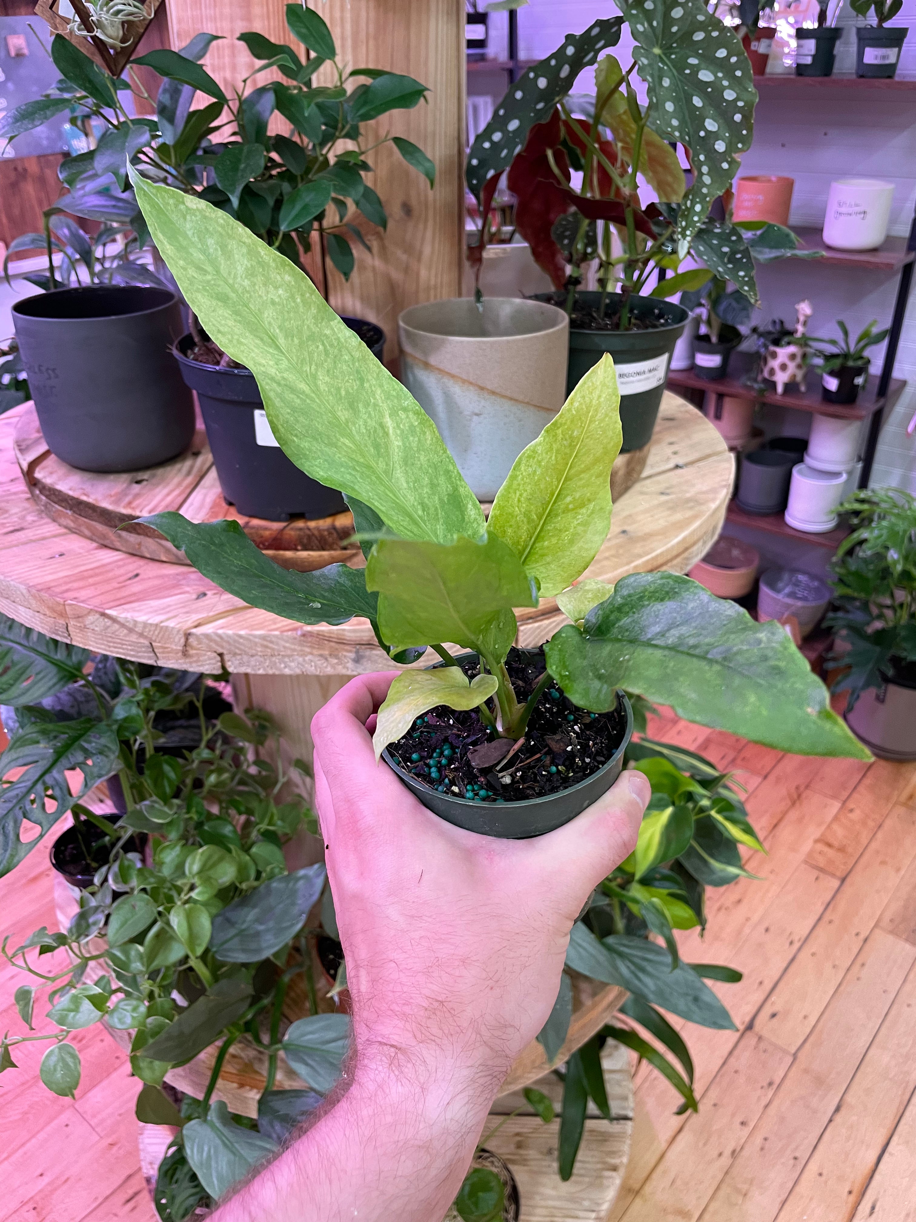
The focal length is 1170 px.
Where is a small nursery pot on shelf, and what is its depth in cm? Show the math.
Position in the image: (522, 810)
Edge pixels: (424, 806), (619, 774)
Span in the image = sqrt((619 - 424)^2 + (806 - 774)^2) = 198 px
Actual span ≈ 9.5 cm
Depth = focal length * actual span / span in the image = 1170 * 9.5 / 198 = 56.1 cm
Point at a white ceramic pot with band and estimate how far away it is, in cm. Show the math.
Position in the image: (486, 378)
Edge pixels: (469, 297), (491, 500)
Span in the image = sqrt((491 - 469)^2 + (500 - 297)^2) = 204 px
Actual span ≈ 13.7 cm
Depth = focal length * actual span / span in the image = 1170 * 13.7 / 204 = 78.6 cm
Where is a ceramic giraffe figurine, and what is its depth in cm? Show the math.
Position in the image: (790, 355)
Edge pixels: (777, 394), (809, 301)
Span in the image = sqrt((809 - 777)^2 + (394 - 301)^2) = 98 px
Actual span ≈ 15.2 cm
Depth = focal length * actual span / span in the image = 1170 * 15.2 / 98 = 181.5 cm
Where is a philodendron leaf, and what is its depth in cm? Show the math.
Position in the image: (312, 372)
Edge pixels: (136, 176), (473, 538)
Span in the image = sqrt((473 - 136)^2 + (538 - 176)^2) = 495 px
Actual span ≈ 21.1 cm
Depth = focal length * actual span / span in the image = 1170 * 21.1 / 495 = 49.9 cm
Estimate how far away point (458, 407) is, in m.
0.78
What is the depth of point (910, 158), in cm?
169.4
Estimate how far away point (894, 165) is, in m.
1.72
